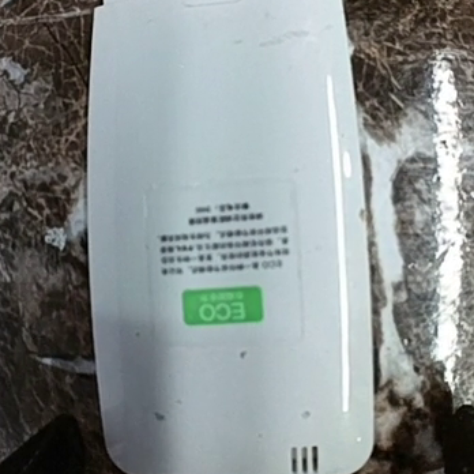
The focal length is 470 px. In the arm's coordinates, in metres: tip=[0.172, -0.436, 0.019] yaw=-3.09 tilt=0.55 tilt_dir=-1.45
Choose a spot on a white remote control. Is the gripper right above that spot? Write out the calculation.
White remote control: at (228, 207)
Where the gripper would land: (266, 441)
Gap right in the picture ≈ -0.005 m
Gap up in the picture ≈ 0.050 m
Picture right, in the arm's axes = (cos(yaw), sin(yaw)) = (cos(-3.09), sin(-3.09)) = (-0.999, -0.052)
Picture up, in the arm's axes = (-sin(yaw), cos(yaw)) = (0.052, -0.999)
Move = gap right · picture right + gap up · picture up = -0.005 · (-0.999, -0.052) + 0.050 · (0.052, -0.999) = (0.008, -0.050) m
New position = tip + move = (0.172, -0.436) + (0.008, -0.050) = (0.180, -0.486) m
Distance to move = √(0.008² + (-0.050)²) = 0.051 m
Lined up (within 0.02 m)? 0.051 ≥ 0.02, so no
